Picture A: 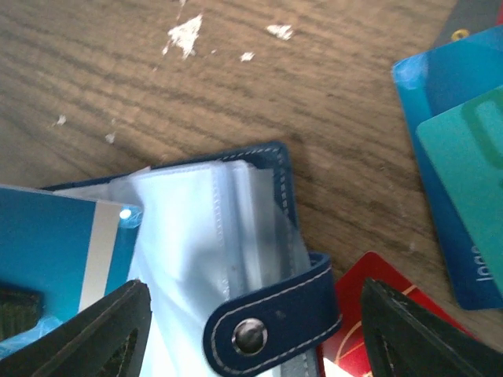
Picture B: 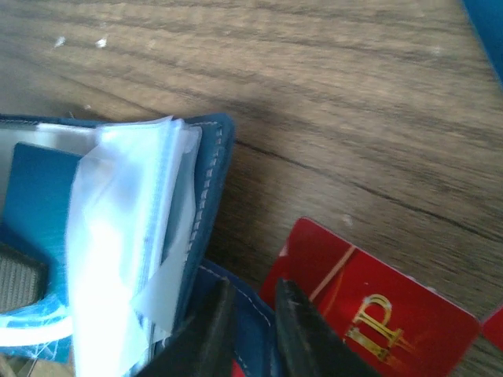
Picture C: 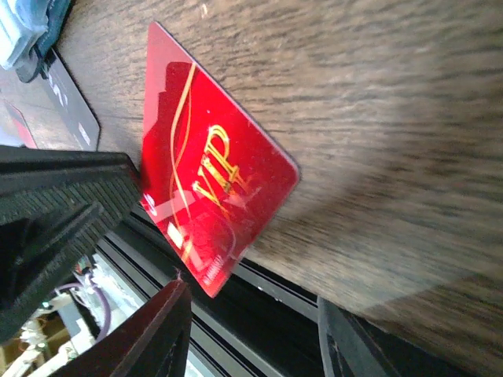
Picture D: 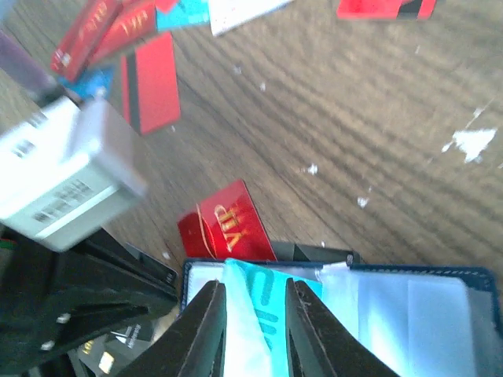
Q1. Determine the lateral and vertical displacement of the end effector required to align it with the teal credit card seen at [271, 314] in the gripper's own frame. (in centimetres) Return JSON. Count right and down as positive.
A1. {"right_cm": 1, "down_cm": 5}

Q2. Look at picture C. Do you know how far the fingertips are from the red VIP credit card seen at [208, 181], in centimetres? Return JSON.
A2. {"result_cm": 4}

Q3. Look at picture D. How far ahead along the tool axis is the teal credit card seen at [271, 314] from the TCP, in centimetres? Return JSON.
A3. {"result_cm": 4}

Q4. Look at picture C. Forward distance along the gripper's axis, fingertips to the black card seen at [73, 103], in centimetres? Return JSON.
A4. {"result_cm": 8}

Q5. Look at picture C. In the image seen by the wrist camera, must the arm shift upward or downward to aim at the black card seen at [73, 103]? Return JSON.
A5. {"result": "up"}

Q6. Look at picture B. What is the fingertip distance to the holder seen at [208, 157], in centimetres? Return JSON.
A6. {"result_cm": 5}

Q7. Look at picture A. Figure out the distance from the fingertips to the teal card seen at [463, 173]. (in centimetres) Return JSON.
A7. {"result_cm": 8}

